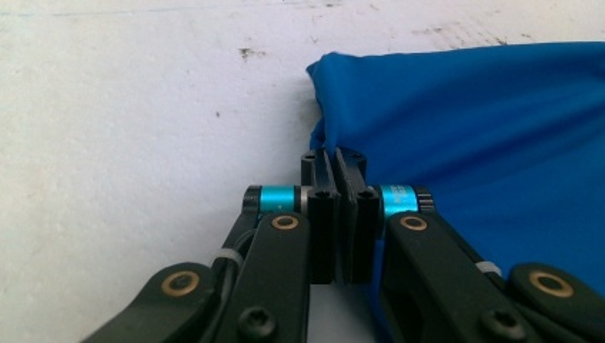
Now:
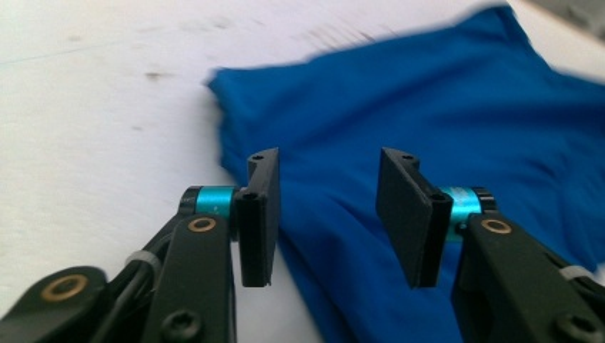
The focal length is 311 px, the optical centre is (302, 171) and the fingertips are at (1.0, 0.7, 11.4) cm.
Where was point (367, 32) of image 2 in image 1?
[503, 38]
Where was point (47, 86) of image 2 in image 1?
[129, 46]
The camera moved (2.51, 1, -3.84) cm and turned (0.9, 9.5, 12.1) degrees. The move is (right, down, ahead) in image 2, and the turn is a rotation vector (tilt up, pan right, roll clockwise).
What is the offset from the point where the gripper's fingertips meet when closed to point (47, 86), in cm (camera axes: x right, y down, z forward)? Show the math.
Match in image 1: (129, 46)
Lens distortion: small, but the parallax is too slight for a reliable depth
Depth by eye ≈ 16.7 cm
Right of the camera ≈ -13.9 cm
Down from the camera ≈ -4.6 cm
Offset = (right, down, depth) - fingertips = (-13.9, -4.6, 16.7) - (1.0, 0.7, 11.4) = (-14.9, -5.3, 5.3) cm
Would closing now pinch that exact spot? no
